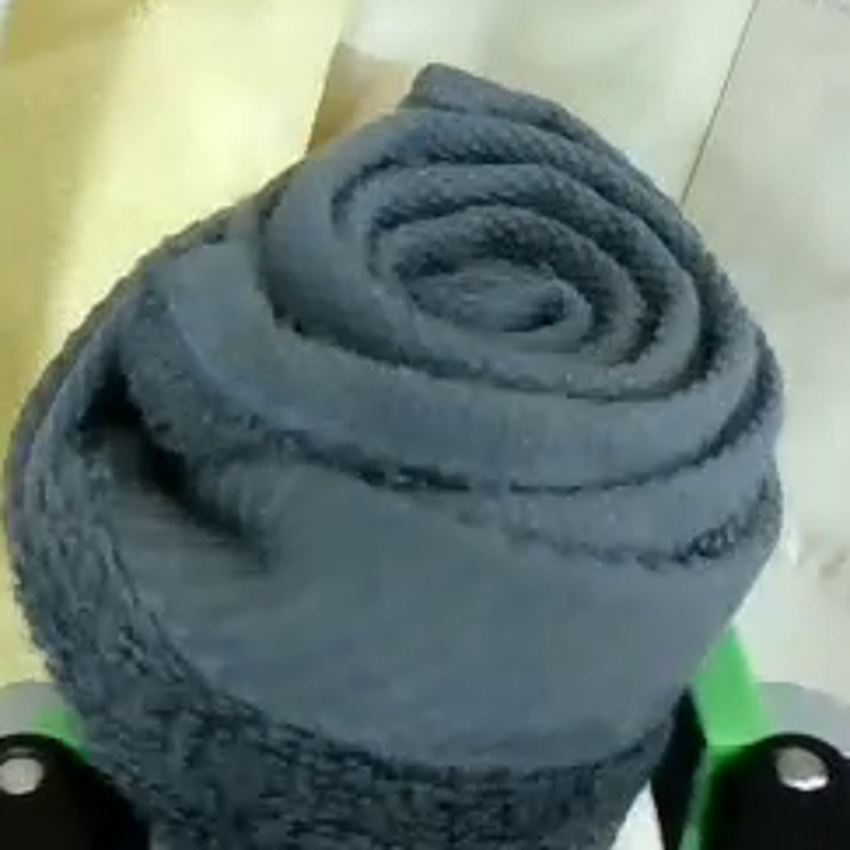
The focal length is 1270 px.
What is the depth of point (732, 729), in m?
0.108
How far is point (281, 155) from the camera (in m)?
0.209
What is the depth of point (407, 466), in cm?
10.0
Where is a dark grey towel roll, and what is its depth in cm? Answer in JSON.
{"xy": [393, 487], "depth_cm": 10.0}
